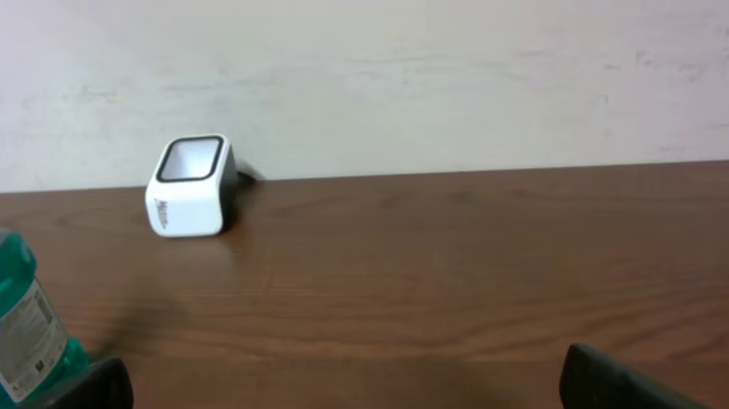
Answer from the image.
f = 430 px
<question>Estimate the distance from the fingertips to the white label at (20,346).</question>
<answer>About 0.258 m.</answer>
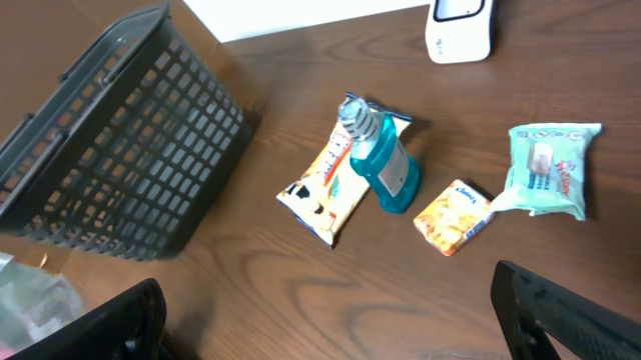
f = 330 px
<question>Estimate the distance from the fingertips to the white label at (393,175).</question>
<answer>About 0.294 m.</answer>
